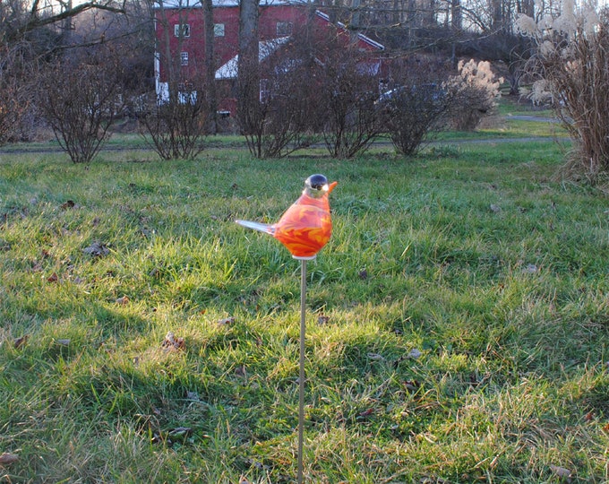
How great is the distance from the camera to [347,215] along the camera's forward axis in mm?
5133

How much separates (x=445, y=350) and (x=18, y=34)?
1234cm

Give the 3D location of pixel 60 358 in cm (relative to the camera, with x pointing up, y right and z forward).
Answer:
(-57, -119, 272)

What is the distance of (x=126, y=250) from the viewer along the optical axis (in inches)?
168

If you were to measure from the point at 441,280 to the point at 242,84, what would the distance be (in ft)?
23.6

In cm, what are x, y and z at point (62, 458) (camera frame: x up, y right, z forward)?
(-81, -90, 208)

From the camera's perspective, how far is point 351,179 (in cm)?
759

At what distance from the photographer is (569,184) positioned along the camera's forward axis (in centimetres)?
710

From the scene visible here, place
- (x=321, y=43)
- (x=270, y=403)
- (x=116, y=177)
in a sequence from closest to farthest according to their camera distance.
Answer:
(x=270, y=403) → (x=116, y=177) → (x=321, y=43)

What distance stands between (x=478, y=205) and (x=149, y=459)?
15.1ft

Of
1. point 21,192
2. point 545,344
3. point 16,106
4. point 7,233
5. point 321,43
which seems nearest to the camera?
point 545,344

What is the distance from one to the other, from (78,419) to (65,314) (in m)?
1.10

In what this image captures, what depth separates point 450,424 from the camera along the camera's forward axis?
2371 millimetres

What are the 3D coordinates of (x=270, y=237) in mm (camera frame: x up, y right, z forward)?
(38, -268, 4340)

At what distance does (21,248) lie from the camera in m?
4.23

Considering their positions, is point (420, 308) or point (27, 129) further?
point (27, 129)

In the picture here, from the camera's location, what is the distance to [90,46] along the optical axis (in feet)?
46.4

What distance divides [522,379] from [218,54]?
38.1 ft

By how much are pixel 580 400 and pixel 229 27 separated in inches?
1205

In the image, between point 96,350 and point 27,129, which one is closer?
point 96,350

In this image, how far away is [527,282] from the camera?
11.9 ft

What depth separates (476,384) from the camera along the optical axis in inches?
106

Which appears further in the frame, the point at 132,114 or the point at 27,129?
the point at 27,129
